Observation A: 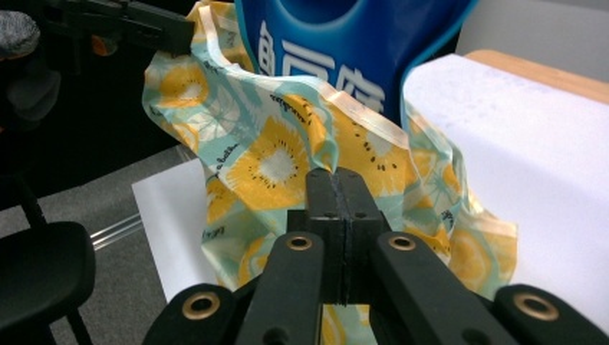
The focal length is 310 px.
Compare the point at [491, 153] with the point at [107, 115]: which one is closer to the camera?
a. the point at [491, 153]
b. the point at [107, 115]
a
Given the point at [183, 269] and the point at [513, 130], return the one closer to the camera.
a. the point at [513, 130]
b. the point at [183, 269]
b
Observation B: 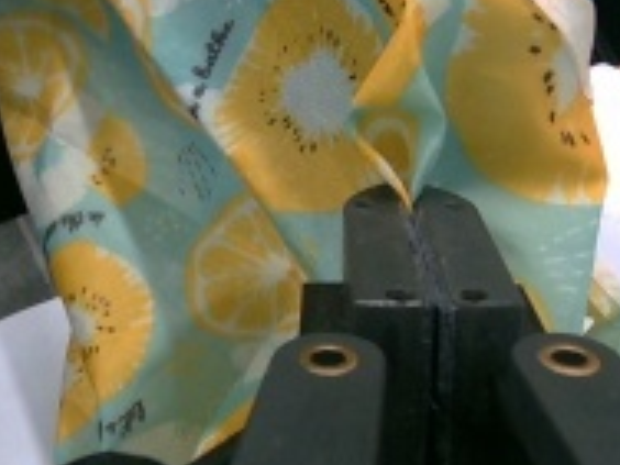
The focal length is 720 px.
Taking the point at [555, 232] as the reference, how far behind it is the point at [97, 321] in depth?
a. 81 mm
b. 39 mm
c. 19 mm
a
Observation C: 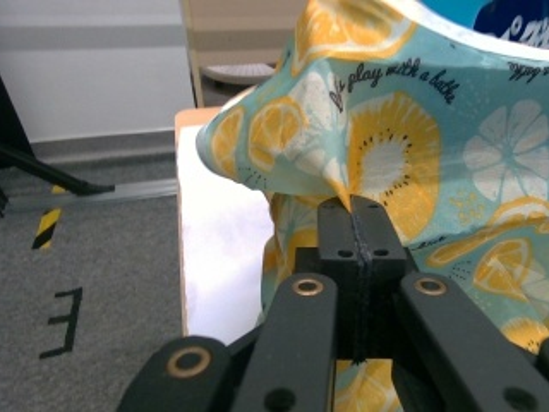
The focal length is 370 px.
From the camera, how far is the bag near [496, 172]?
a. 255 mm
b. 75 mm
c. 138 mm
c
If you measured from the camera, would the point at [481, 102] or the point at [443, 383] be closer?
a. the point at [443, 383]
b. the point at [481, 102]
a
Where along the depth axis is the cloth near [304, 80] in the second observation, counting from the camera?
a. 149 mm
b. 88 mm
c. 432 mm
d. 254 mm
a
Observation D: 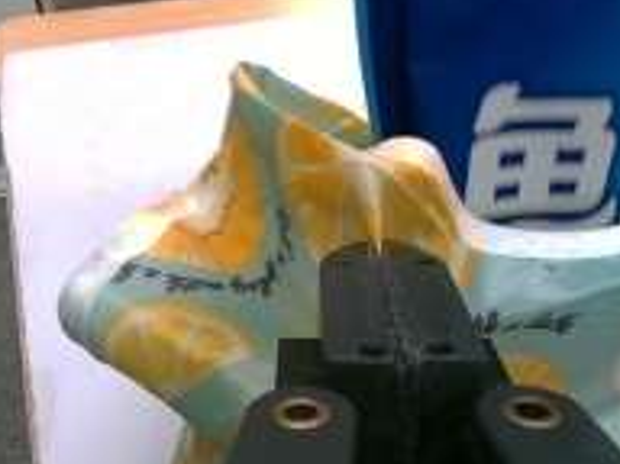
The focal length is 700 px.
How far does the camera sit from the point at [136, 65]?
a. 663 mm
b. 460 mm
b
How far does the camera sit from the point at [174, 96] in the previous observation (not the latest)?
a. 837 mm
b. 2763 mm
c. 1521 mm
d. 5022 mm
c
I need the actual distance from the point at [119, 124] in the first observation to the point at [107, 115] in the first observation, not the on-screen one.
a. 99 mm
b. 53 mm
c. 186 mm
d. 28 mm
b
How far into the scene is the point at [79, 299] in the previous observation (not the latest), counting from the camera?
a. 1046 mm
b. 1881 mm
a
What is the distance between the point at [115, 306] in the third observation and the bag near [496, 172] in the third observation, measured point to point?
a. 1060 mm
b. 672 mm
a
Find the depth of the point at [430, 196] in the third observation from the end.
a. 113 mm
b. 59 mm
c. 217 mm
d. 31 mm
a
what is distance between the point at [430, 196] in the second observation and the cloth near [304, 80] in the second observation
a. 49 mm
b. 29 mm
a
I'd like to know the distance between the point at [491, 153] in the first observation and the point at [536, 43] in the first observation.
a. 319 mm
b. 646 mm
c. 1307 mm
c
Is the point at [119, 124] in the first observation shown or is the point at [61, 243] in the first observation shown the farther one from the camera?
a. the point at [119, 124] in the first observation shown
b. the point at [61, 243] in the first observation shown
a
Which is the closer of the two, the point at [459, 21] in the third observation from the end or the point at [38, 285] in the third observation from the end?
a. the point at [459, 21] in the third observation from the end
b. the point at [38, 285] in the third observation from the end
a
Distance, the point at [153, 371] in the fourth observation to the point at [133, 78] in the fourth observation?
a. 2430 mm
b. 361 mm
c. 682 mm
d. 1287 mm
b
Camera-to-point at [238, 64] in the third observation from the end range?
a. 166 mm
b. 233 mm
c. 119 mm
a
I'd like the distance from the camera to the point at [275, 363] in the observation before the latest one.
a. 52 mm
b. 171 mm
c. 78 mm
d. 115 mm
a
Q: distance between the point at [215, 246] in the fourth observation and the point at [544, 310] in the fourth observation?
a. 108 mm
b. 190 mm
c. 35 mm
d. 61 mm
d
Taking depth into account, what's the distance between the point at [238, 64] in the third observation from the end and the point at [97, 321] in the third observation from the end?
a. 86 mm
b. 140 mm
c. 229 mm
a
